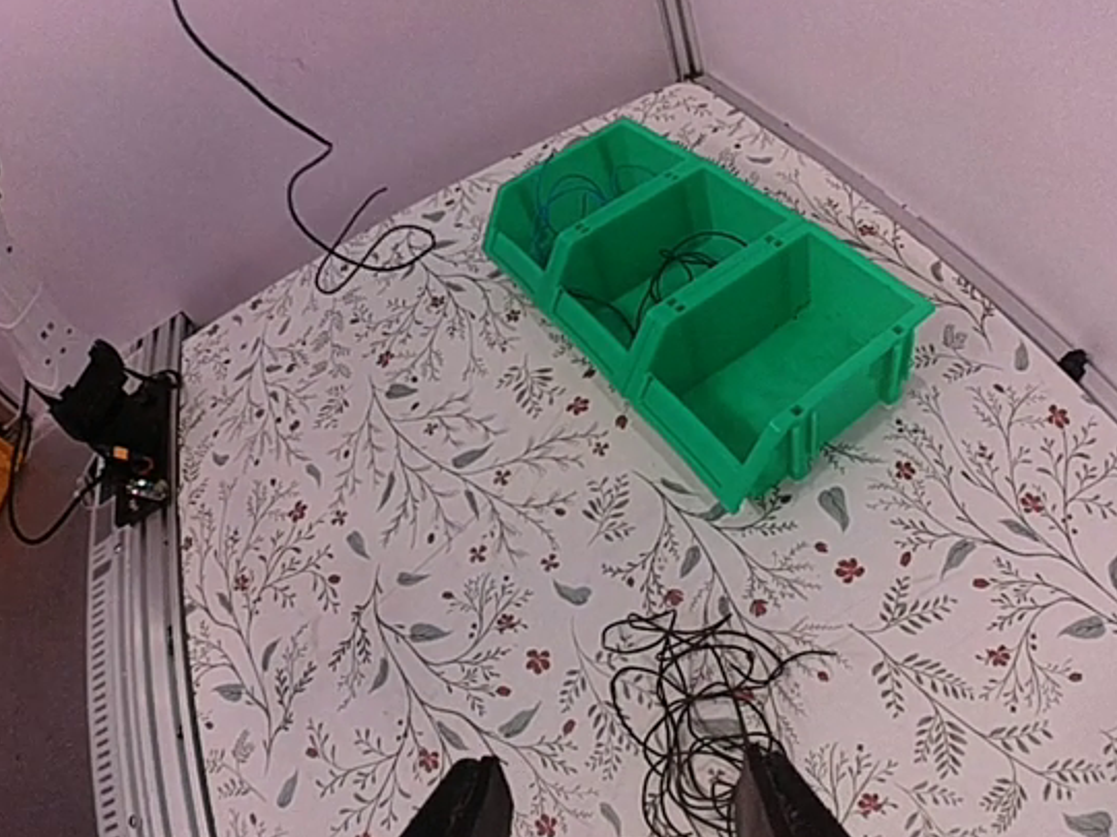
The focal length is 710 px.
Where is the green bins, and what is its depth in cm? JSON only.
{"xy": [822, 420], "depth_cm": 42.8}
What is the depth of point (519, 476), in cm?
51.0
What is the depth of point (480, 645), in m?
0.44
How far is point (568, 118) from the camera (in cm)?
84.4
